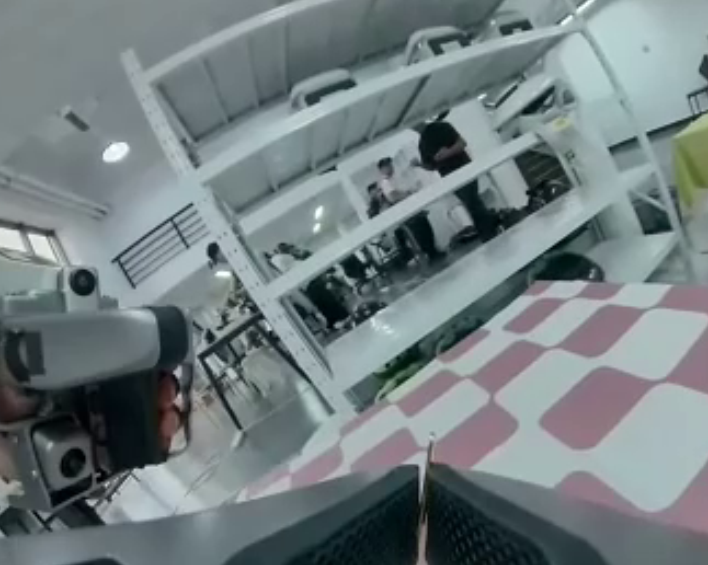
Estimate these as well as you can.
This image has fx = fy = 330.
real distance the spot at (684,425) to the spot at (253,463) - 2.35m
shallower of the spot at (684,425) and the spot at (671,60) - The spot at (684,425)
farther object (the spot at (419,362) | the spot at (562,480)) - The spot at (419,362)
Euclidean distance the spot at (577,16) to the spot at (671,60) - 3.99m
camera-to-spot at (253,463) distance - 2.02m
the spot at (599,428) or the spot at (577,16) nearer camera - The spot at (599,428)
